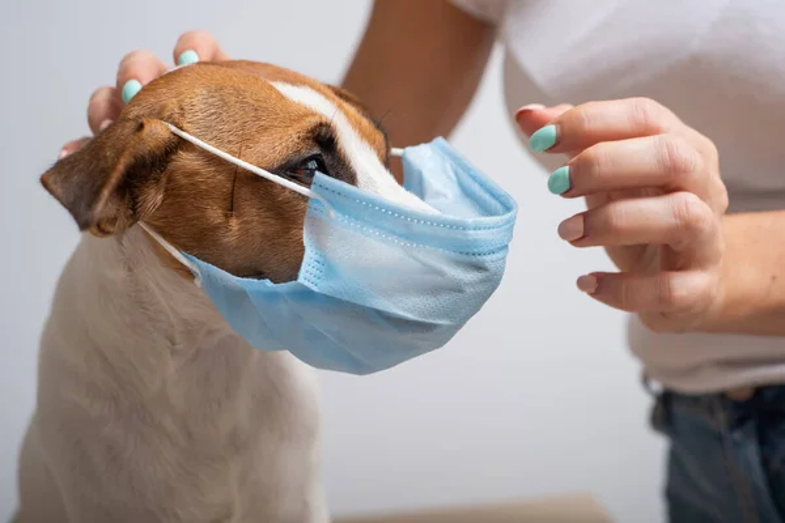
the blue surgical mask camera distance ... 0.441 m
